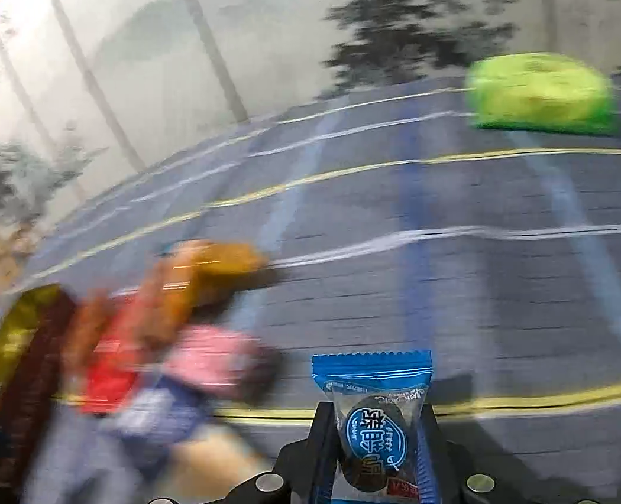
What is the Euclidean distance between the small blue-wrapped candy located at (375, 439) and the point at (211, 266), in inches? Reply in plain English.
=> Just about 6.2 inches.
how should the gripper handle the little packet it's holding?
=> hold it gently so the wrapper doesn't tear and the contents don't get crushed.
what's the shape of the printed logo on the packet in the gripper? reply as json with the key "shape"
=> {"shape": "round"}
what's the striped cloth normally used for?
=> covering a surface
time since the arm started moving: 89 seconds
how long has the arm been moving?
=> the arm has been moving for 89 seconds.
